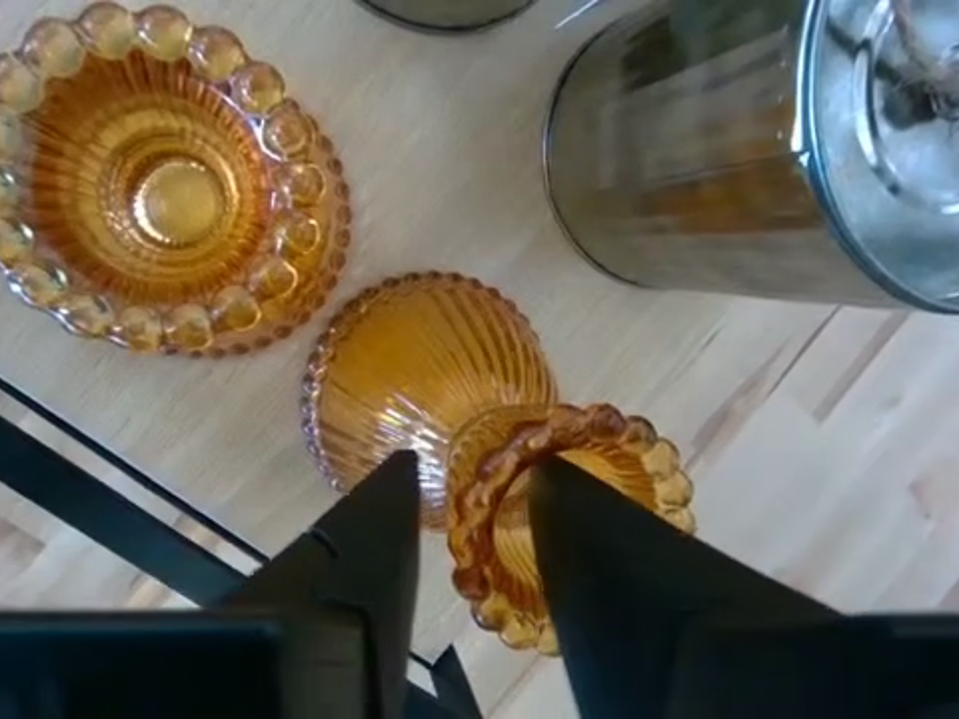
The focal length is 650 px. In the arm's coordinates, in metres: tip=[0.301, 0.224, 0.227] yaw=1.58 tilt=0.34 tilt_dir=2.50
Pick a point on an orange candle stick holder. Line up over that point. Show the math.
Orange candle stick holder: pixel (434, 390)
Going straight down, the gripper lands at: (478, 478)
Offset right in the image ≈ -0.002 m
Offset up in the image ≈ 0.013 m
Image right, in the arm's axes = (cos(yaw), sin(yaw)) = (cos(1.58), sin(1.58)) = (-0.009, 1.000)
Image up, in the arm's axes = (-sin(yaw), cos(yaw)) = (-1.000, -0.009)
Move = offset right * image right + offset up * image up = -0.002 * (-0.009, 1.000) + 0.013 * (-1.000, -0.009) = (-0.013, -0.002) m
Goal = tip + move = (0.301, 0.224) + (-0.013, -0.002) = (0.288, 0.222) m
Length of the move = sqrt((-0.013)^2 + (-0.002)^2) = 0.013 m
Lined up before moving (within 0.02 m)? 0.013 < 0.02, so yes
